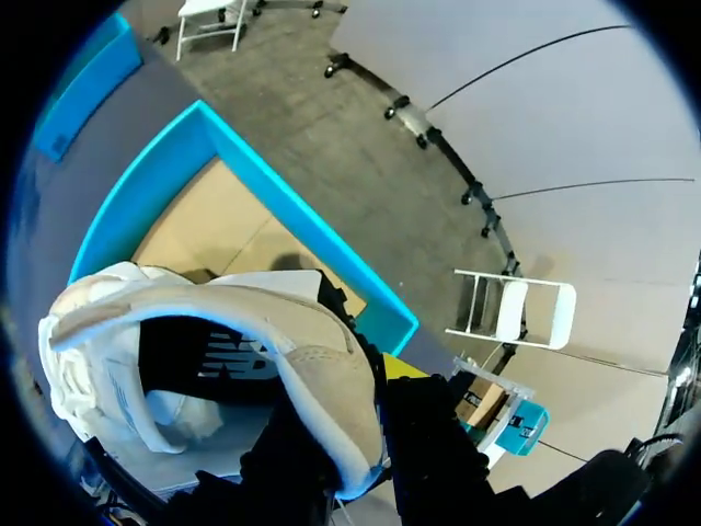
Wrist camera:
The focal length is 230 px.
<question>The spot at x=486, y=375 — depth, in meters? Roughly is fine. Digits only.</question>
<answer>1.16</answer>
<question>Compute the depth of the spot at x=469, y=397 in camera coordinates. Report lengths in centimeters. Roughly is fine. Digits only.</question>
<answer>111</answer>
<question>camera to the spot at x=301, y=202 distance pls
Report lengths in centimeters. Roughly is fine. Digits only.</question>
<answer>21</answer>
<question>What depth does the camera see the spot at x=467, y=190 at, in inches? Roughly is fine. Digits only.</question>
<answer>62</answer>
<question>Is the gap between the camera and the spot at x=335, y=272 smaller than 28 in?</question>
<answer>Yes</answer>
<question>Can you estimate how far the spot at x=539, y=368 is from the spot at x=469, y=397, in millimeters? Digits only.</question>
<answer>1031</answer>
